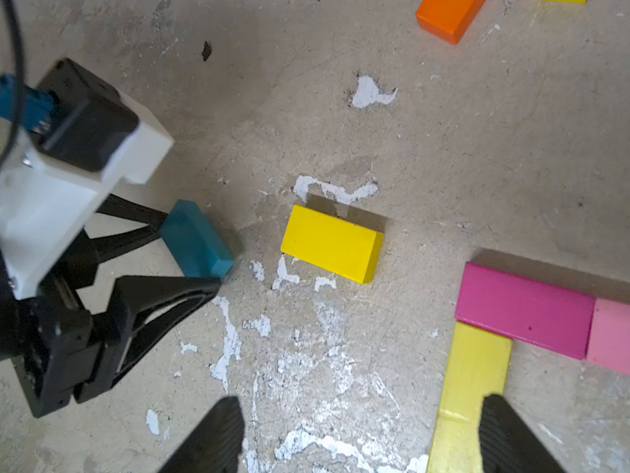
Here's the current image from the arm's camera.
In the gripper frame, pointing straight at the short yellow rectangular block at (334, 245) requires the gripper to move down.
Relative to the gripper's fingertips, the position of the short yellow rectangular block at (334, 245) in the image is higher.
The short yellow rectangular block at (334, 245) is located 14.0 cm from the end effector's fingertips.
